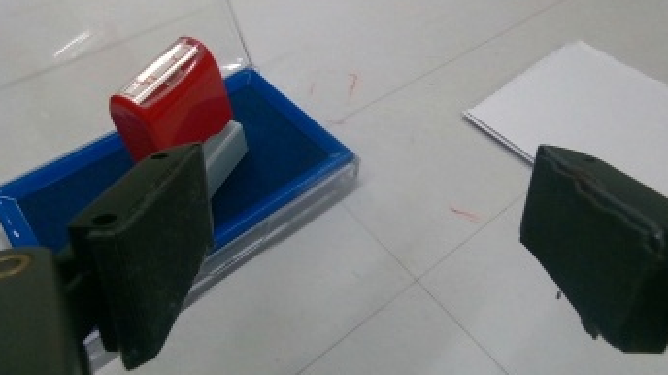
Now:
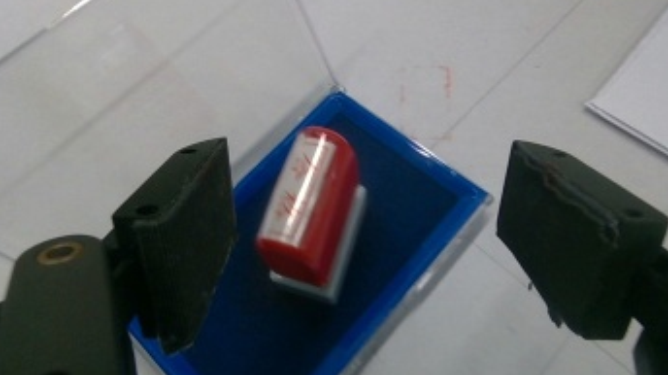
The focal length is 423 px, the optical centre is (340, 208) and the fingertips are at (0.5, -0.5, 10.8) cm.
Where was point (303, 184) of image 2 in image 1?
[154, 63]
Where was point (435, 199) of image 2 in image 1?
[308, 153]
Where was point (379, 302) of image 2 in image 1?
[232, 221]
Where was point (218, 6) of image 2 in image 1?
[179, 10]
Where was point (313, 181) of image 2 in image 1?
[167, 65]
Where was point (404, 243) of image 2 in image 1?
[270, 183]
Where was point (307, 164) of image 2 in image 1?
[165, 52]
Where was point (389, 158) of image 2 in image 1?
[281, 122]
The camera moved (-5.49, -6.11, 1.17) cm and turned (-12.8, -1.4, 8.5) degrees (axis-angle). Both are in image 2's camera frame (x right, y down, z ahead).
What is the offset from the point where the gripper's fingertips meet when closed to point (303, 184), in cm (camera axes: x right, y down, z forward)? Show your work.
In image 1: (154, 63)
Lens distortion: small
Corrected for the turn = (154, 63) rotated by (12.8, 1.4, -8.5) degrees = (120, -18)
Disparity in y = -18 - 184 = -202 px
Pixels from centre = -18 - 208 = -226 px
Depth = (focal length * move down - pixels from centre * move ahead) / disparity = (423 * (-6.11) - (-226) * 1.17) / (-202) = (-2584.53 - (-264.42)) / (-202) = -2320.11 / (-202) = 11.5 cm
Right of the camera = (x - centre x) * depth / focal length = (303 - 340) * 11.5 / 423 = -1.0 cm
Down from the camera = (y - centre y) * depth / focal length = (184 - 208) * 11.5 / 423 = -0.7 cm
Offset = (right, down, depth) - fingertips = (-1.0, -0.7, 11.5) - (0.5, -0.5, 10.8) = (-1.5, -0.2, 0.7) cm
If I closed now, would that point be between the fingertips? maybe
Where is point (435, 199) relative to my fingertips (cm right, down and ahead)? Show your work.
In image 1: (308, 153)
Lens distortion: small
Corrected for the turn = (308, 153) rotated by (12.8, 1.4, -8.5) degrees = (301, 58)
Disparity in y = 58 - 199 = -141 px
Pixels from centre = 58 - 208 = -150 px
Depth = (focal length * move down - pixels from centre * move ahead) / disparity = (423 * (-6.11) - (-150) * 1.17) / (-141) = (-2584.53 - (-175.5)) / (-141) = -2409.03 / (-141) = 17.1 cm
Right of the camera = (x - centre x) * depth / focal length = (435 - 340) * 17.1 / 423 = 3.8 cm
Down from the camera = (y - centre y) * depth / focal length = (199 - 208) * 17.1 / 423 = -0.4 cm
Offset = (right, down, depth) - fingertips = (3.8, -0.4, 17.1) - (0.5, -0.5, 10.8) = (3.3, 0.1, 6.3) cm
If I closed now, would that point be between the fingertips? no
